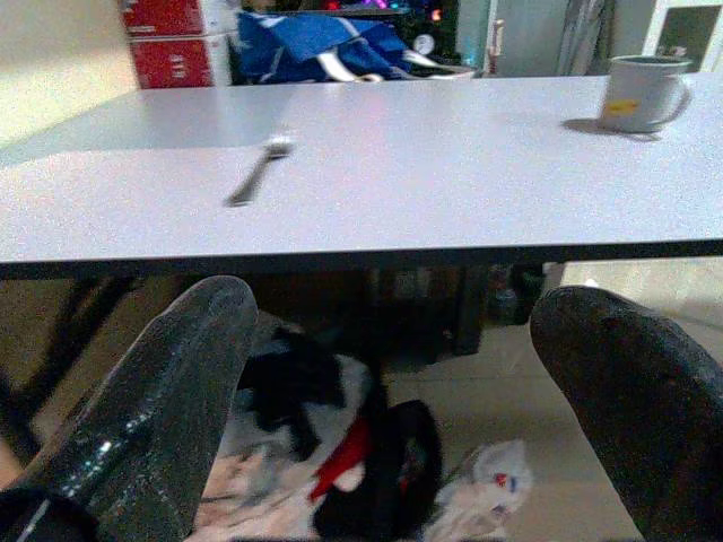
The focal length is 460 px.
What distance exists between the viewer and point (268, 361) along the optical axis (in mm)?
847

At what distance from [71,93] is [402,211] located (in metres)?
0.647

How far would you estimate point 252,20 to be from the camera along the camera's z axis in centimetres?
97.7

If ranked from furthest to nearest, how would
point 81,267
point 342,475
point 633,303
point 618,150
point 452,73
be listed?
point 452,73 > point 342,475 > point 618,150 > point 81,267 > point 633,303

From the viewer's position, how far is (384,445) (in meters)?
0.827

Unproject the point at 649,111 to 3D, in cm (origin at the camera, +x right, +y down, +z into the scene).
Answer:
(34.2, -18.9, 54.5)

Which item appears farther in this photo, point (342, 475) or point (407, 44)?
point (407, 44)

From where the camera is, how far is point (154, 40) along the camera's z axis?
2.912 ft

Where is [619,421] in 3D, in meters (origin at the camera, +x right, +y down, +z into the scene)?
(0.043, 0.026, 0.077)

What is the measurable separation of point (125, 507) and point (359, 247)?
263 mm

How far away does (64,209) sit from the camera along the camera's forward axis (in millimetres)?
380

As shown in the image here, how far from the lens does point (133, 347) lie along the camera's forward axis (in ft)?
0.226

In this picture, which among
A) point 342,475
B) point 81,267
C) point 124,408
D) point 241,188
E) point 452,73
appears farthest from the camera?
point 452,73

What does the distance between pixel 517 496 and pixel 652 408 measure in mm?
961

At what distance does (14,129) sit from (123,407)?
2.308 ft

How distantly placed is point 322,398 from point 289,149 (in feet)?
1.592

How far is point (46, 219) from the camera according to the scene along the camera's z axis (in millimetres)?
363

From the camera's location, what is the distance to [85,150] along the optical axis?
538 mm

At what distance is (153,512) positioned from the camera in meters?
0.060

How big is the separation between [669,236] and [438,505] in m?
0.706

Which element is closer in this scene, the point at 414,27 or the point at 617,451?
the point at 617,451

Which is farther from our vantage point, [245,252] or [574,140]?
[574,140]

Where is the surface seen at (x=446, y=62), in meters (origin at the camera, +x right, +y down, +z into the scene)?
(0.222, -0.560, 1.234)
